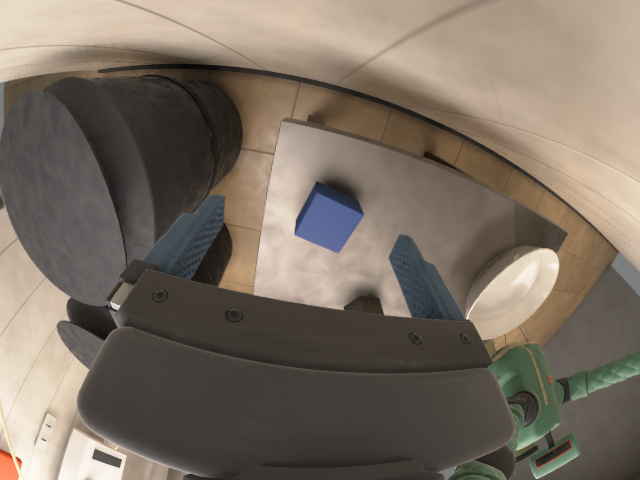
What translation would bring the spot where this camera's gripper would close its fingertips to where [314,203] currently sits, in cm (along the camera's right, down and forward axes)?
(-0.2, -3.9, 15.6)

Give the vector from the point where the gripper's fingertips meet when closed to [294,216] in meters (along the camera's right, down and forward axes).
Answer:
(-0.033, -0.028, 0.215)

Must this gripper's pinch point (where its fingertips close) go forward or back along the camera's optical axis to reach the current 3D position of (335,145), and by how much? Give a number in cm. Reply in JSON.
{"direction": "forward", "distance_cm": 16.0}

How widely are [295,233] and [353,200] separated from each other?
0.308 feet

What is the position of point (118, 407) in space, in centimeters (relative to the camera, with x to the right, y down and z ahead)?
(-3.7, 3.1, 2.7)

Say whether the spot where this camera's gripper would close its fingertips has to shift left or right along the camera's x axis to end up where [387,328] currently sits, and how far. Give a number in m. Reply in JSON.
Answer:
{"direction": "right", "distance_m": 0.024}

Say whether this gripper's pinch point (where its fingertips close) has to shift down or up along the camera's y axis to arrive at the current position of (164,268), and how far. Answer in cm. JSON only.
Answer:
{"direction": "down", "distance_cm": 1.8}

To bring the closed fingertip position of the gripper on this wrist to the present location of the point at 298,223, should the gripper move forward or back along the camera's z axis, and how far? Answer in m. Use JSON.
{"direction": "forward", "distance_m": 0.180}

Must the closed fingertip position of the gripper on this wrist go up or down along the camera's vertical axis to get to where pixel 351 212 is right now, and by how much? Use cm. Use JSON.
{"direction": "up", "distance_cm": 2.8}

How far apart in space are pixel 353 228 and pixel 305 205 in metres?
0.073

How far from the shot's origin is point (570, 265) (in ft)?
5.165

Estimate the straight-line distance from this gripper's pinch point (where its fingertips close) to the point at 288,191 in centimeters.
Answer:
20.7

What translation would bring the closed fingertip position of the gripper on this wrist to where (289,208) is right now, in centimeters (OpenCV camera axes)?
(-4.0, -3.9, 20.8)

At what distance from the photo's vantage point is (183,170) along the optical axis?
53.2 centimetres

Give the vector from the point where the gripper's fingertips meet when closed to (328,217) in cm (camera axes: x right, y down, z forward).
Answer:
(1.6, -2.2, 16.7)

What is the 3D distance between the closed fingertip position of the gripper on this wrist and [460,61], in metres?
0.222

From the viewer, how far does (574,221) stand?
130.3cm

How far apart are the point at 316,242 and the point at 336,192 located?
0.074 metres

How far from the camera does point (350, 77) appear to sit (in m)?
0.557

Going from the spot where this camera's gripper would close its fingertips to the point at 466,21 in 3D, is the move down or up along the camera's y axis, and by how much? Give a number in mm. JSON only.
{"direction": "up", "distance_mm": 135}
